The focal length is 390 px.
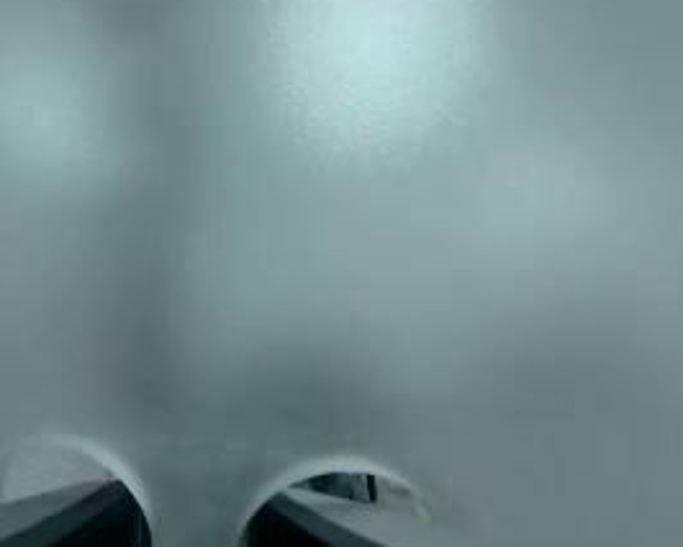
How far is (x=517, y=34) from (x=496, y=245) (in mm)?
151

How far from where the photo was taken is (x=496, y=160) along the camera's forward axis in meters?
0.25

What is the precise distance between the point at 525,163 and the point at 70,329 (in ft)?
1.11

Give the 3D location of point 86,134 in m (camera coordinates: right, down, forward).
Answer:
(-0.195, -0.117, 0.254)

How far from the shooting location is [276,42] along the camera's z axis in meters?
0.27

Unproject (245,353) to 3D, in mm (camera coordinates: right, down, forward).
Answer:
(-60, 52, 242)

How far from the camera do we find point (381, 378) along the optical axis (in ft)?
0.79

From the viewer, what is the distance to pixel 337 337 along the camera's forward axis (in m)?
0.24

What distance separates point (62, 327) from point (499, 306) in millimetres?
305

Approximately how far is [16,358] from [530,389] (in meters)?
0.38

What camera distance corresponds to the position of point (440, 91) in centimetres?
25.7

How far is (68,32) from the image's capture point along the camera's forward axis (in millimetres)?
264

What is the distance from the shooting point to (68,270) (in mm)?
245

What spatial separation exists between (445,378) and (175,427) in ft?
0.58

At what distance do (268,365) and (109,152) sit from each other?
201 mm

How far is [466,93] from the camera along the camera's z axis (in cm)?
25.6

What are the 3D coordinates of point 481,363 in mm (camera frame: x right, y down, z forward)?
(86, 52, 239)

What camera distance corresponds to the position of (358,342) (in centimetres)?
24.3
